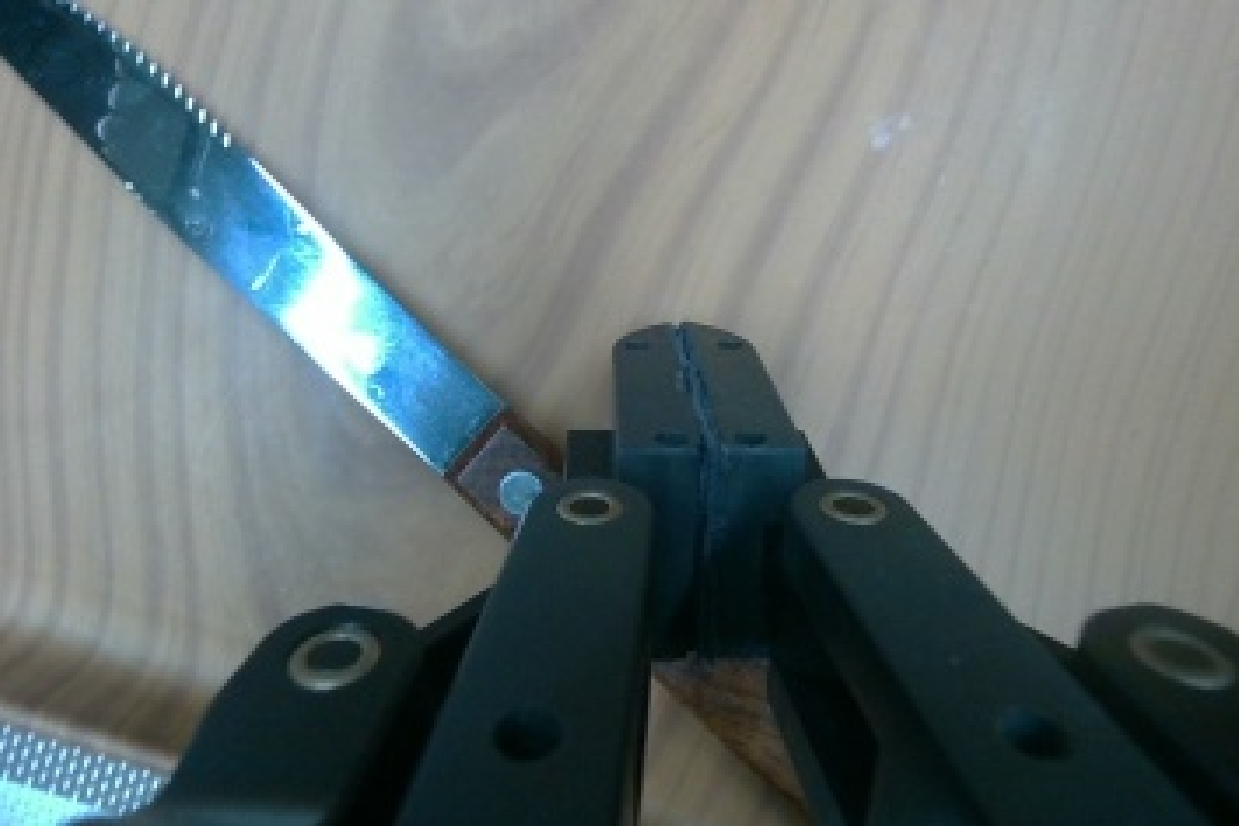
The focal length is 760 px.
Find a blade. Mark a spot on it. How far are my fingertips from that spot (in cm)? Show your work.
Where the fingertips would meet: pixel (691, 433), depth ≈ 11.2 cm
Blade: pixel (124, 106), depth ≈ 11.0 cm
Forward = object depth - fingertip depth = 11.0 - 11.2 = -0.2 cm
Right of the fingertips ≈ -8.3 cm
Down from the fingertips ≈ -4.8 cm
Distance = sqrt(forward^2 + right^2 + down^2) = sqrt((-0.2)^2 + (-8.3)^2 + (-4.8)^2) = 9.6 cm
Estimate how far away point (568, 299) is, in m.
0.111
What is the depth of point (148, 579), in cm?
11.3
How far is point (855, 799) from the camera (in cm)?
6.7
